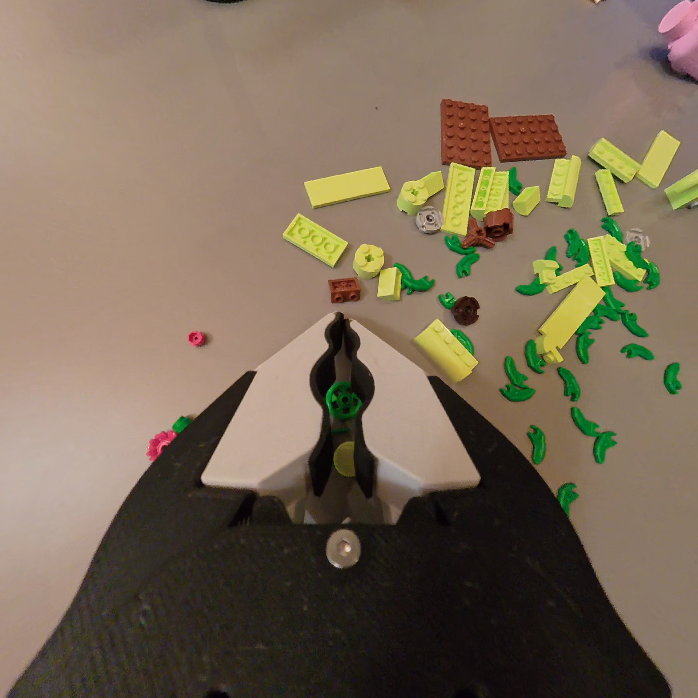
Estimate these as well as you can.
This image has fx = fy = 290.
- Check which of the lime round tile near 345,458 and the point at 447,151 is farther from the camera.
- The point at 447,151
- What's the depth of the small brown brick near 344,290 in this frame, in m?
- 0.154 meters
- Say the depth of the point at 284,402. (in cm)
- 8.5 centimeters
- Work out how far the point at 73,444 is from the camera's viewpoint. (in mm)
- 130 millimeters
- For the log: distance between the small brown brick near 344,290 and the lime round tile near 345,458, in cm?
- 8.5 centimeters
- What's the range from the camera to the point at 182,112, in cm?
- 17.0 centimeters
